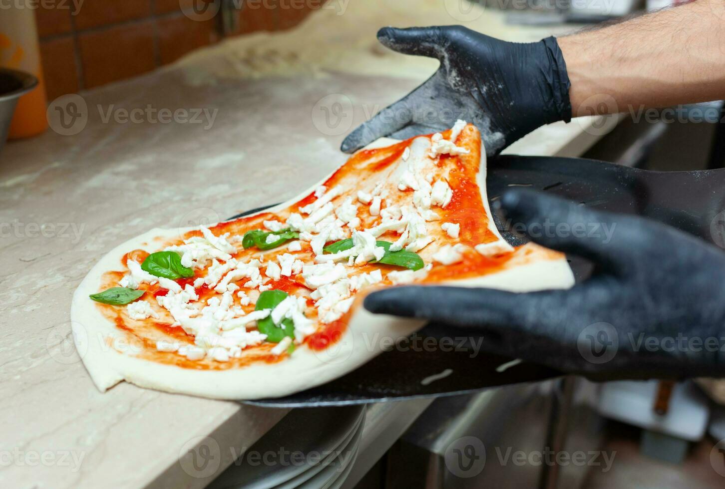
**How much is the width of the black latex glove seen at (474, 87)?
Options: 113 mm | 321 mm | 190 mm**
113 mm

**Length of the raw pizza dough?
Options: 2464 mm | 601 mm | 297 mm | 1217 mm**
297 mm

